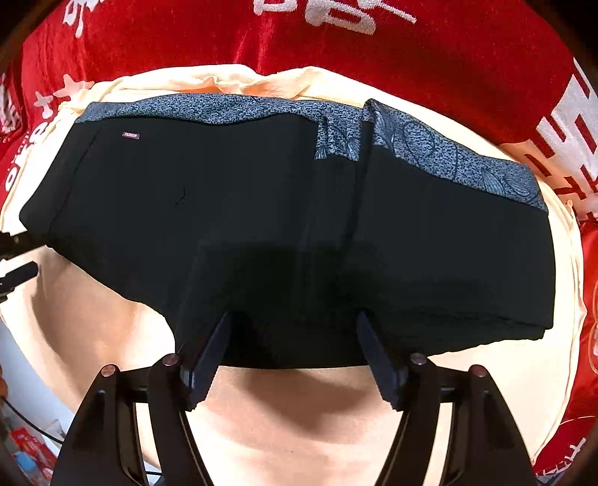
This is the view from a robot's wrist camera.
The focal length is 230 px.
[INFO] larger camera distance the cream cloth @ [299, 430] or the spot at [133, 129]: spot at [133, 129]
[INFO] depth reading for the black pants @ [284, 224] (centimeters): 13.1
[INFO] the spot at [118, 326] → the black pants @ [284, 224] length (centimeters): 14.9
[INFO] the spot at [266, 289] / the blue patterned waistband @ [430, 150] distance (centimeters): 14.6
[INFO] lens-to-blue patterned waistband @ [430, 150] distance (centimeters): 13.2
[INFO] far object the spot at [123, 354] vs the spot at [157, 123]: spot at [157, 123]
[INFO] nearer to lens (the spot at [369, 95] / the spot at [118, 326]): spot at [118, 326]
